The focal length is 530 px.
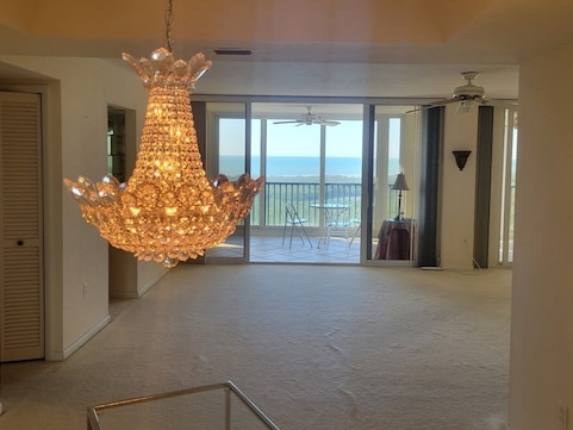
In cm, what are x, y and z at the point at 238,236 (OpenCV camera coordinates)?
(-66, 30, 753)

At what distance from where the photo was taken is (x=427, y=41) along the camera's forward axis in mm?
2287

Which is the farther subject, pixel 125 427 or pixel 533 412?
pixel 533 412

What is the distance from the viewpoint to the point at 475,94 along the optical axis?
14.1 ft

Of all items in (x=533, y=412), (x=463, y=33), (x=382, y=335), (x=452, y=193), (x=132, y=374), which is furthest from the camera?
(x=452, y=193)

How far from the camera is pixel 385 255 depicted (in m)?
7.37

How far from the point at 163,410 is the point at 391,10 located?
205 cm

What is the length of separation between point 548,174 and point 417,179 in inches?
194

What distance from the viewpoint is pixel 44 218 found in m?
3.87

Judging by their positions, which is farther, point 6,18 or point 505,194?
point 505,194

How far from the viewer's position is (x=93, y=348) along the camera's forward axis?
166 inches

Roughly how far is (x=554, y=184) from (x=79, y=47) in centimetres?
231

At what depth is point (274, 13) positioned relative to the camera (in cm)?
228

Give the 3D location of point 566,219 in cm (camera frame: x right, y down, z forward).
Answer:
(121, 2, 224)

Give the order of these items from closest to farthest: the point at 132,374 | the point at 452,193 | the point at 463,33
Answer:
the point at 463,33, the point at 132,374, the point at 452,193

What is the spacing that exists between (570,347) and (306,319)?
2933 mm

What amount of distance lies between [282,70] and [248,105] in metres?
2.41

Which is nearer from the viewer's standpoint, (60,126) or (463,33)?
(463,33)

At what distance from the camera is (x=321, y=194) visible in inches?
397

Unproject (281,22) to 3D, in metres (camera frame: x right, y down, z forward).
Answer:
(-0.02, -0.83, 2.27)

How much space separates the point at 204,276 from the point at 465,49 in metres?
4.87

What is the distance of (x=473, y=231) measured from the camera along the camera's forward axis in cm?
708

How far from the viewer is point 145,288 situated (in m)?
5.96
